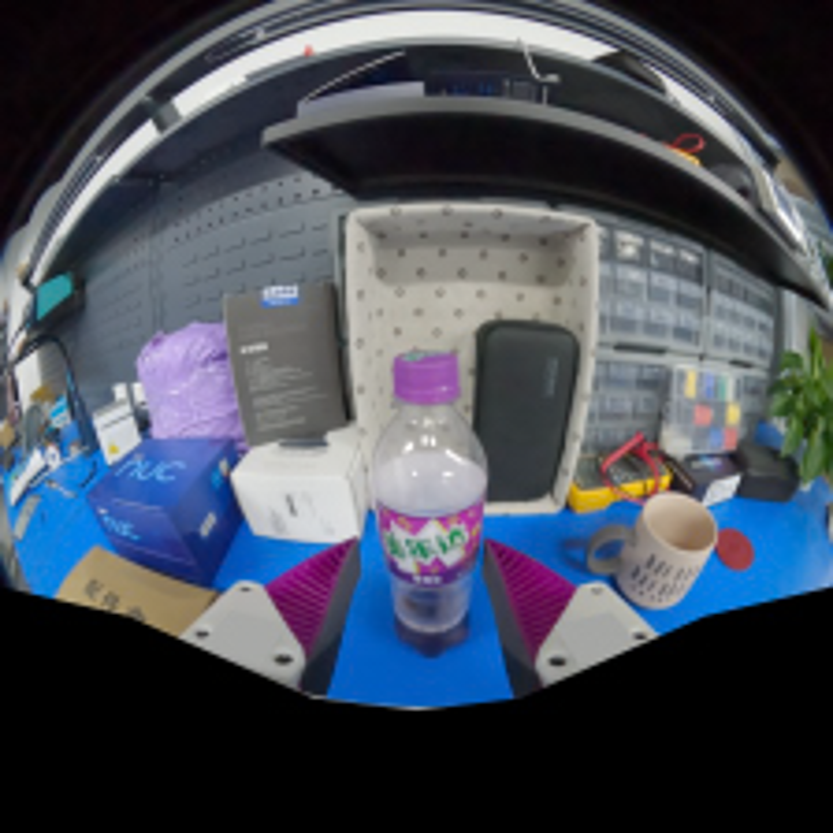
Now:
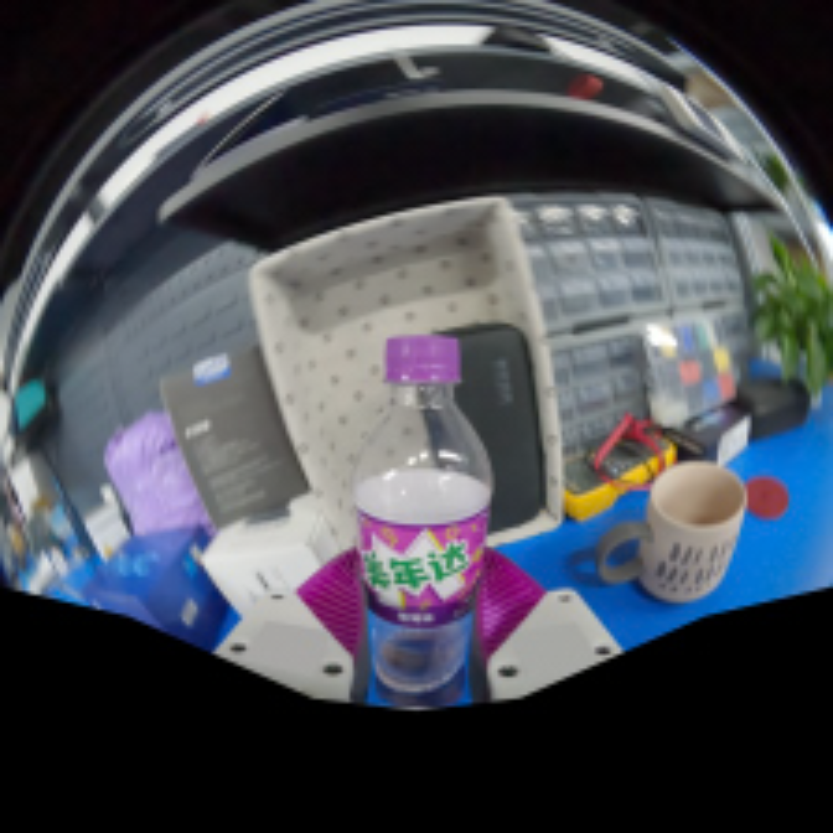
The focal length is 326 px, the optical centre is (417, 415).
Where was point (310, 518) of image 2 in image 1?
[348, 453]
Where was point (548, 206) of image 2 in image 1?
[626, 233]
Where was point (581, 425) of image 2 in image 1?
[598, 430]
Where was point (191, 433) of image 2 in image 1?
[246, 351]
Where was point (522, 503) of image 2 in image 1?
[534, 483]
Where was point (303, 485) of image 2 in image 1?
[344, 420]
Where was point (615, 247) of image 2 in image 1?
[672, 286]
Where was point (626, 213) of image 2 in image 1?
[690, 260]
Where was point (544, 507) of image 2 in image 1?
[550, 492]
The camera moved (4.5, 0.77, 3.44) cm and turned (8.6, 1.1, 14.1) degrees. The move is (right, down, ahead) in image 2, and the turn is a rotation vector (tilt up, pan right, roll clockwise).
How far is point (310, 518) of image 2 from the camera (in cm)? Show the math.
In image 1: (348, 453)
Lens distortion: too large to triangulate
Depth by eye ~ 31.4 cm
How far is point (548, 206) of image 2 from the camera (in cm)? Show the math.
In image 1: (626, 233)
Lens distortion: too large to triangulate
Depth by eye ~ 31.7 cm
